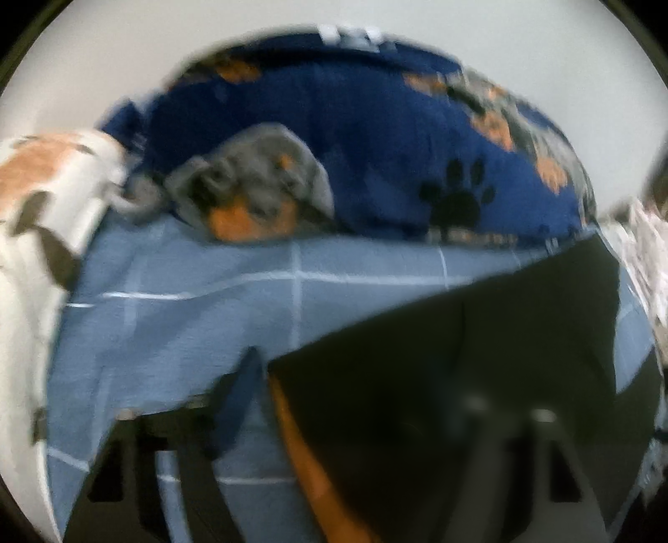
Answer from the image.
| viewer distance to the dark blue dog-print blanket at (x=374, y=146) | 15.5 cm |
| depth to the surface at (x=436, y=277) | 19.6 cm |
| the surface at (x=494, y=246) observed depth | 22.5 cm |
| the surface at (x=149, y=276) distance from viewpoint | 14.9 cm |
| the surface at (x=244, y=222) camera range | 16.6 cm |
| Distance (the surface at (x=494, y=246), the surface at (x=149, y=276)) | 30.8 cm |
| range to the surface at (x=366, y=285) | 17.8 cm |
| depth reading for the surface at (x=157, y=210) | 16.6 cm |
